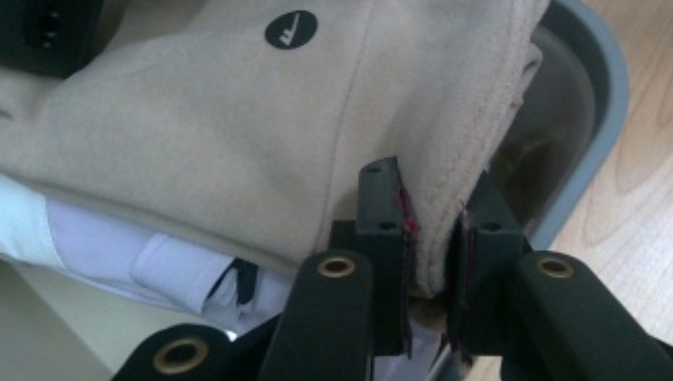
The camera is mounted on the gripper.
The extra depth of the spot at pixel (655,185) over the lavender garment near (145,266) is 4.2 centimetres.
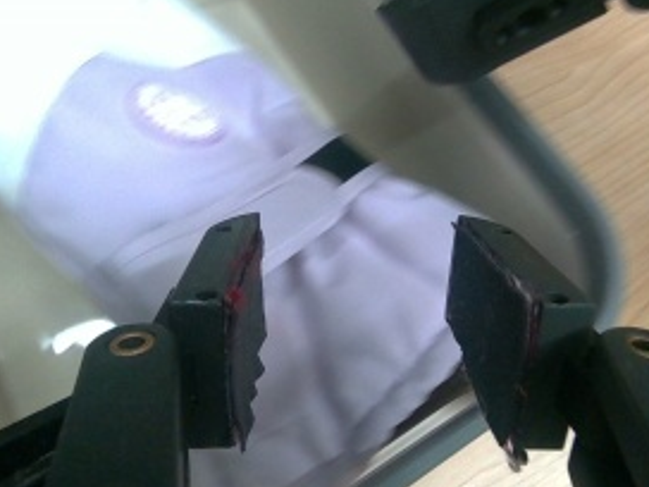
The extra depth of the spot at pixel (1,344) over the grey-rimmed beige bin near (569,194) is 3.7 centimetres.
